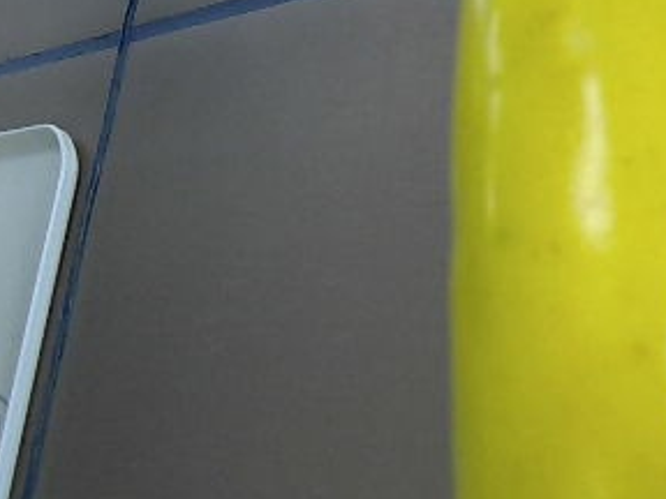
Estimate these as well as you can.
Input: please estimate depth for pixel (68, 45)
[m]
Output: ~0.680 m.
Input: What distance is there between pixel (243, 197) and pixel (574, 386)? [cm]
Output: ~42.2 cm.
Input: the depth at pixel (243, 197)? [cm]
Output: ~51.7 cm.
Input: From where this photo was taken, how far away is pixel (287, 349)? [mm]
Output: ~471 mm.
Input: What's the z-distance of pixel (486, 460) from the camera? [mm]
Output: ~109 mm.
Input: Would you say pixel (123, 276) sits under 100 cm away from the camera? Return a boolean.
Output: True
